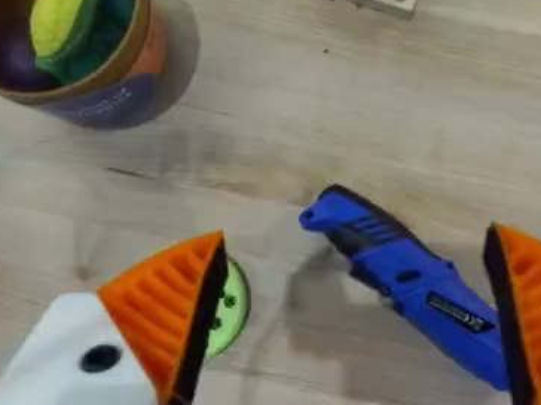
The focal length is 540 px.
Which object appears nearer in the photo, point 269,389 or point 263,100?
point 269,389

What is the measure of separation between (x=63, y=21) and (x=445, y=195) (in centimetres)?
29.7

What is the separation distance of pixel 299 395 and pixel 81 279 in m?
0.193

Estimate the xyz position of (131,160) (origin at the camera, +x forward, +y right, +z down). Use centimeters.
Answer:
(45.9, -11.0, -3.3)

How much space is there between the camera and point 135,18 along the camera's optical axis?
369 mm

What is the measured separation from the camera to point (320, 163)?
440mm

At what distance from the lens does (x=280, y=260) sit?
431mm

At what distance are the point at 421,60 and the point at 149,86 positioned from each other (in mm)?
219

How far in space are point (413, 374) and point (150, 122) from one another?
29.1cm

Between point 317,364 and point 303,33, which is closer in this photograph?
point 317,364

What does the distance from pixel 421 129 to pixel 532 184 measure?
0.100 meters

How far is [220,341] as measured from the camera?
407 millimetres

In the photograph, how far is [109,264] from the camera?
0.447 metres

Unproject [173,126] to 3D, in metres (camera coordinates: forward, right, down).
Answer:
(0.459, -0.078, -0.062)

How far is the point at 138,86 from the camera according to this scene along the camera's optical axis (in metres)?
0.420

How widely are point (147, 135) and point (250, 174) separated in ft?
0.295

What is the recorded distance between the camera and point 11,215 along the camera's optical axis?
46.3 cm

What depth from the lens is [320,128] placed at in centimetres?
44.5

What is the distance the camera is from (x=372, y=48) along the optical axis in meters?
0.451

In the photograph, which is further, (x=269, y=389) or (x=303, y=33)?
(x=303, y=33)

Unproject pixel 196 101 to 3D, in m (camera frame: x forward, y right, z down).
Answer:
(0.461, -0.059, -0.083)
